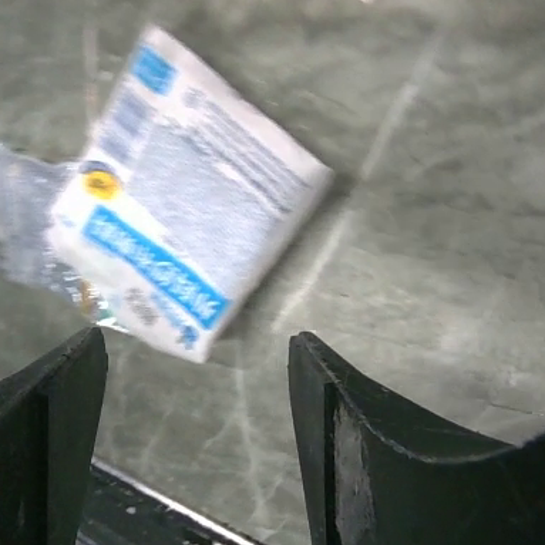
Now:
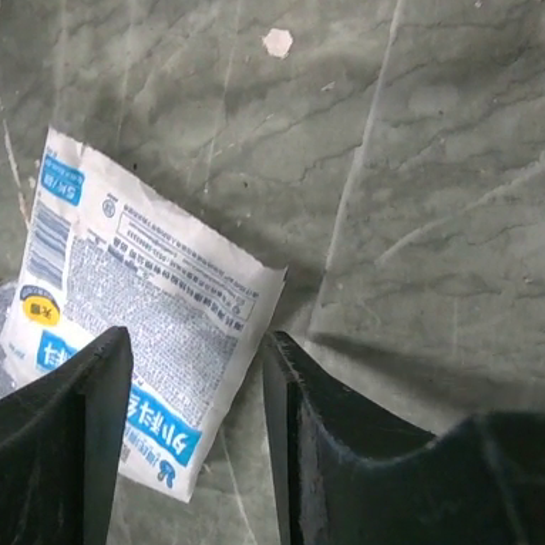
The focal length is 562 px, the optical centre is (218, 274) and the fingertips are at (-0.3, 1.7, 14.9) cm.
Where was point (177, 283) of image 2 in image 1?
[238, 171]
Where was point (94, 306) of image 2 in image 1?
[156, 185]
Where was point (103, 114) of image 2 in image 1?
[193, 24]
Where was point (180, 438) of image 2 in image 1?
[209, 305]
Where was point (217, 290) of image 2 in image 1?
[273, 180]
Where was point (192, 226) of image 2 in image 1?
[264, 125]
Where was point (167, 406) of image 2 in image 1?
[204, 277]
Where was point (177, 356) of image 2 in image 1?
[224, 234]
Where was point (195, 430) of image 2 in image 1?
[226, 298]
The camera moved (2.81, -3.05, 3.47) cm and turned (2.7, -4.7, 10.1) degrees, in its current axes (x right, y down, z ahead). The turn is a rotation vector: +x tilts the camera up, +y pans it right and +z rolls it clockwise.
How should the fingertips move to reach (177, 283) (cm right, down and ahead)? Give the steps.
Match in image 1: (238, 171)
Lens distortion: small
Without the rotation = (238, 171) rotated by (-2.7, 4.7, -10.1) degrees = (268, 192)
Disparity in x = 268 - 177 = 91 px
Pixels from centre = 268 - 218 = 50 px
Depth = (focal length * move right - pixels from centre * move ahead) / disparity = (562 * 2.81 - 50 * 3.47) / 91 = (1579.22 - 173.5) / 91 = 1405.72 / 91 = 15.4 cm
Right of the camera = (x - centre x) * depth / focal length = (177 - 218) * 15.4 / 562 = -1.1 cm
Down from the camera = (y - centre y) * depth / focal length = (283 - 274) * 15.4 / 562 = 0.2 cm
Offset = (right, down, depth) - fingertips = (-1.1, 0.2, 15.4) - (-0.3, 1.7, 14.9) = (-0.8, -1.5, 0.5) cm
Between the fingers? maybe
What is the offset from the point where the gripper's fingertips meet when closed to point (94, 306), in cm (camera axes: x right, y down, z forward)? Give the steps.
Match in image 1: (156, 185)
Lens distortion: small
Without the rotation = (156, 185) rotated by (-2.7, 4.7, -10.1) degrees = (190, 220)
Disparity in x = 190 - 94 = 96 px
Pixels from centre = 190 - 218 = -28 px
Depth = (focal length * move right - pixels from centre * move ahead) / disparity = (562 * 2.81 - (-28) * 3.47) / 96 = (1579.22 - (-97.16)) / 96 = 1676.38 / 96 = 17.5 cm
Right of the camera = (x - centre x) * depth / focal length = (94 - 218) * 17.5 / 562 = -3.9 cm
Down from the camera = (y - centre y) * depth / focal length = (306 - 274) * 17.5 / 562 = 1.0 cm
Offset = (right, down, depth) - fingertips = (-3.9, 1.0, 17.5) - (-0.3, 1.7, 14.9) = (-3.6, -0.7, 2.6) cm
Between the fingers? no
